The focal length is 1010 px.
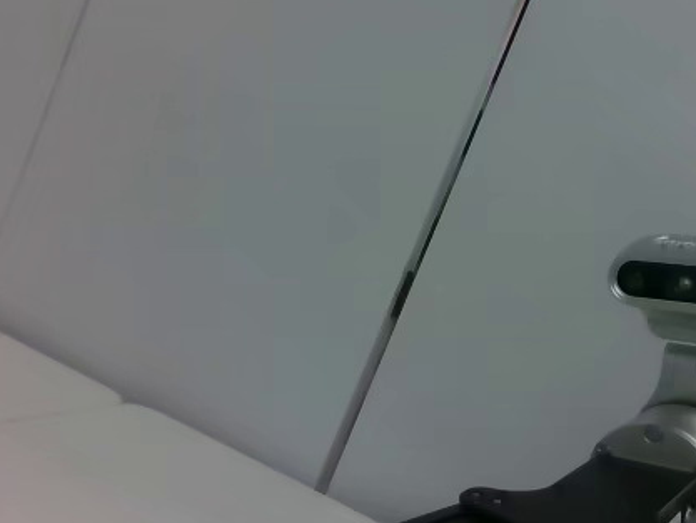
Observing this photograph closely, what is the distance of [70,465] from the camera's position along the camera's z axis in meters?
0.708

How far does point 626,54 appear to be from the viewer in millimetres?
818

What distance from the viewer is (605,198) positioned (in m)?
0.818

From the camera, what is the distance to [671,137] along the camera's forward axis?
2.645 ft

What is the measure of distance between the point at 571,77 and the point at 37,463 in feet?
1.651

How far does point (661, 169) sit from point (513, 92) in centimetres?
13.5

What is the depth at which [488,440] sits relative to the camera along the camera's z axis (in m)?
0.838

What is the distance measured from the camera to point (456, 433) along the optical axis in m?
0.846

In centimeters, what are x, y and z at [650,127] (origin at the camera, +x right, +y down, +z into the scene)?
(24.1, -10.7, 81.1)

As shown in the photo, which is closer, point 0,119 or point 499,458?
point 499,458

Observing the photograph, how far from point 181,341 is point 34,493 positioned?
0.973 ft

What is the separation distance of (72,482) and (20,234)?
357 mm

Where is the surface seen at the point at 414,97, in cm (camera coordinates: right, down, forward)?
(5.7, -14.0, 86.6)

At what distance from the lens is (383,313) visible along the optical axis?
869 millimetres

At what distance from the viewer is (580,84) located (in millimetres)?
828

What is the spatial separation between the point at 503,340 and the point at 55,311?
0.417 metres

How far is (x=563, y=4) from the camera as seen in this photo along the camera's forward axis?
83.3cm

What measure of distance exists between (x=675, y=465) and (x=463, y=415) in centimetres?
44.5

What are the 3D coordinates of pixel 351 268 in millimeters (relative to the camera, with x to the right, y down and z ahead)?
(3, 6, 877)

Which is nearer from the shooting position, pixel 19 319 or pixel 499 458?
pixel 499 458
